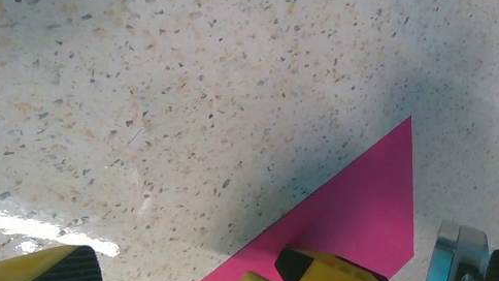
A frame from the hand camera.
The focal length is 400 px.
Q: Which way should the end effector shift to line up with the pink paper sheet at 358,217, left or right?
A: Right.
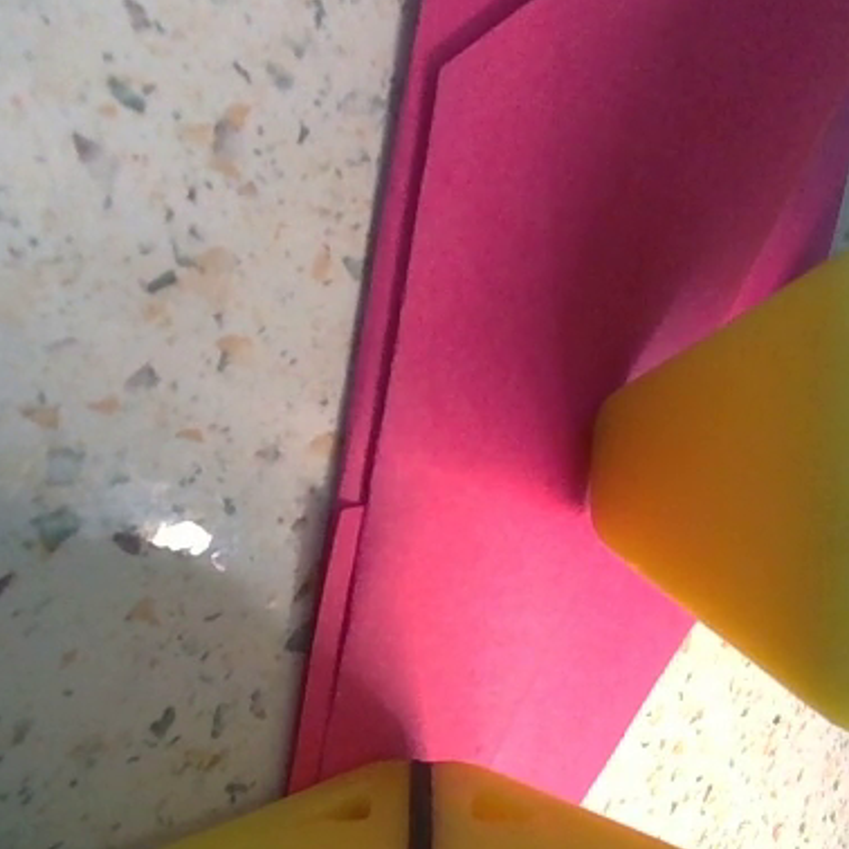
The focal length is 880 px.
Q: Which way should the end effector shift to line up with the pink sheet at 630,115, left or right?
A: Right.
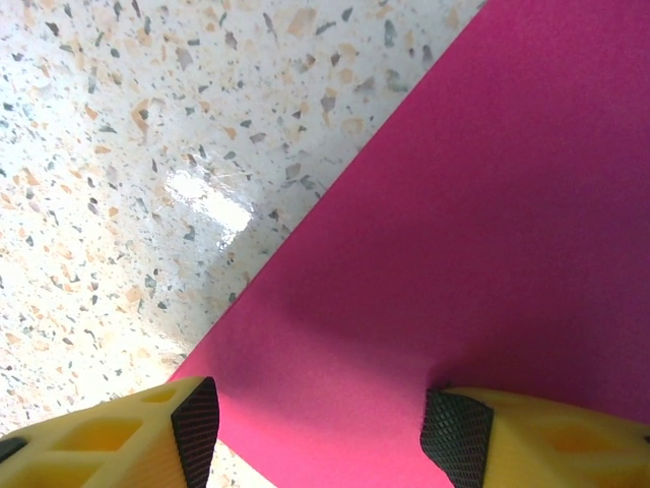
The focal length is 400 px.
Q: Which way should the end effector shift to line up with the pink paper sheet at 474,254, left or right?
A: Right.
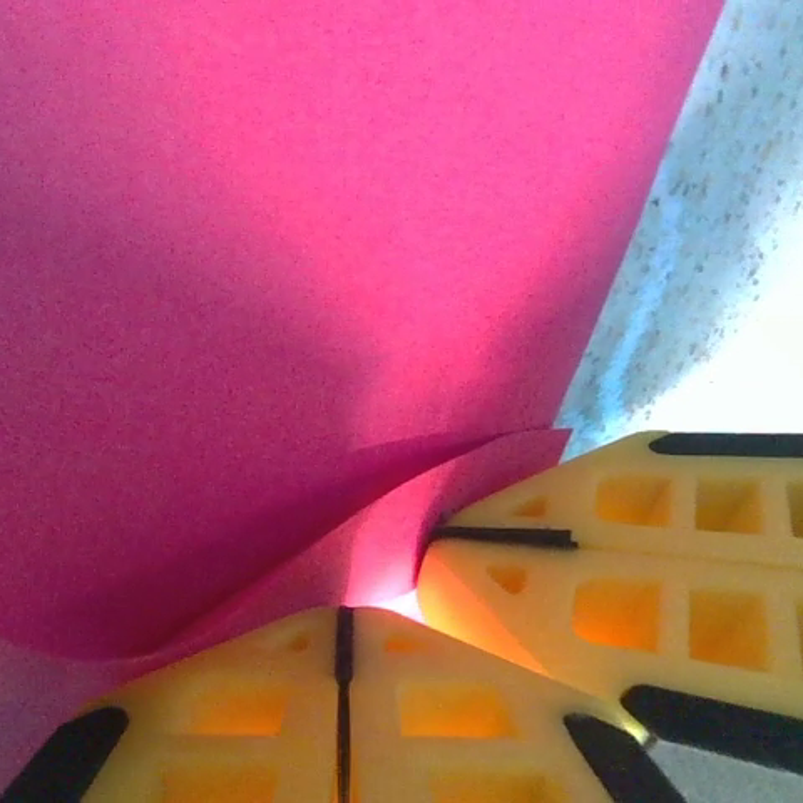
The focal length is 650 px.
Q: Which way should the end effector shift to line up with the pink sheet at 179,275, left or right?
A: Left.
